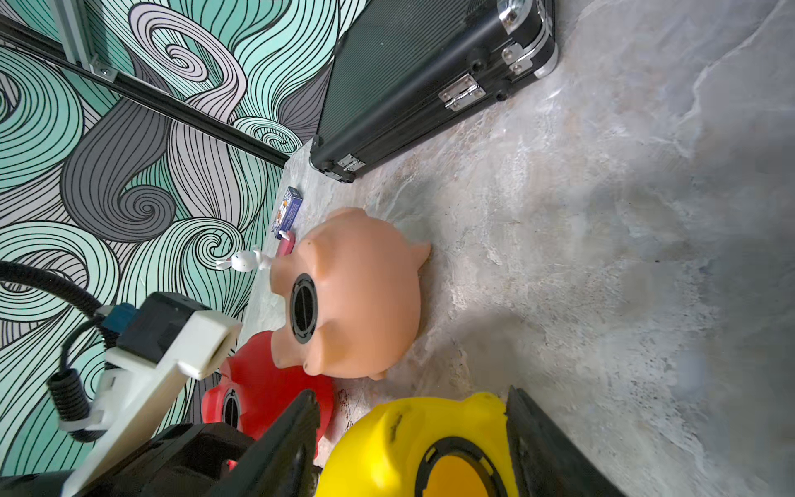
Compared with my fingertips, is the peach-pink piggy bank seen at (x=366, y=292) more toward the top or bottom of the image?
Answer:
Top
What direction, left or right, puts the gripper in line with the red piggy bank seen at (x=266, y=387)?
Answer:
left
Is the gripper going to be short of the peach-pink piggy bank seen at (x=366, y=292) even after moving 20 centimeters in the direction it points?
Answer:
No
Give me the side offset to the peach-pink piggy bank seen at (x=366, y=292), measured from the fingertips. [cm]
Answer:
left 2.5
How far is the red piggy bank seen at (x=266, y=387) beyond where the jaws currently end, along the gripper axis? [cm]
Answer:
10.3
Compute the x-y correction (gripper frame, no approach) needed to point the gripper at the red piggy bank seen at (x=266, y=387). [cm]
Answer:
left 12.2, down 12.4
